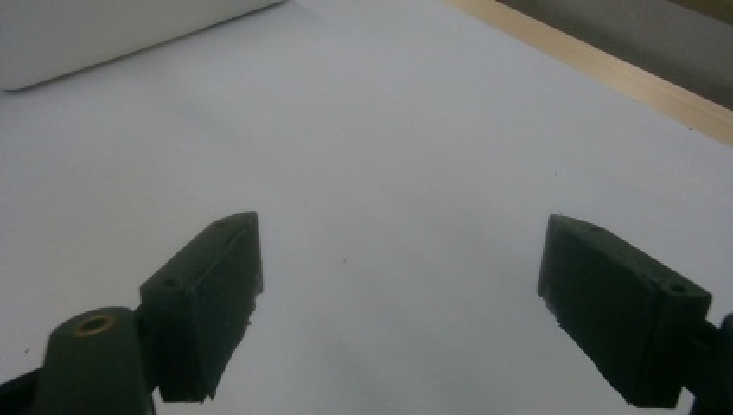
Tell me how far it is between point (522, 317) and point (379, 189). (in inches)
4.3 in
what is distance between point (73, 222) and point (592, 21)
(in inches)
84.3 in
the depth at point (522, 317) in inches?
7.5 in
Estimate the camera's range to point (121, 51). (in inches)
11.6 in
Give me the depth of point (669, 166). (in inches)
10.1 in
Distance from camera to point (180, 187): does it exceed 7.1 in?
yes
